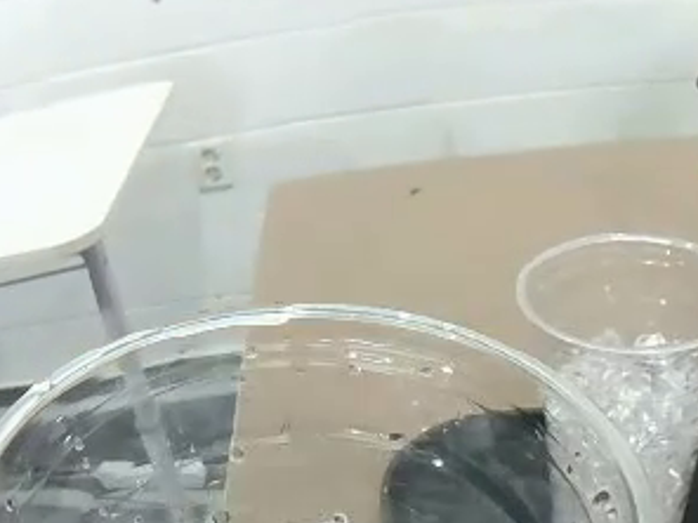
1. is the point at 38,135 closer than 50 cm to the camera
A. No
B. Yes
A. No
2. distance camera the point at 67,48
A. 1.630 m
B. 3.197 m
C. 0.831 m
A. 1.630 m
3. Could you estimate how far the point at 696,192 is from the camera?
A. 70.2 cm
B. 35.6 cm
A. 70.2 cm
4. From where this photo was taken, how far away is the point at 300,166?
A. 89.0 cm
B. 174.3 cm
B. 174.3 cm
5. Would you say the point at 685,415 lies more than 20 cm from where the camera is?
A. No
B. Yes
B. Yes
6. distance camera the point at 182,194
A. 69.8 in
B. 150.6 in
A. 69.8 in
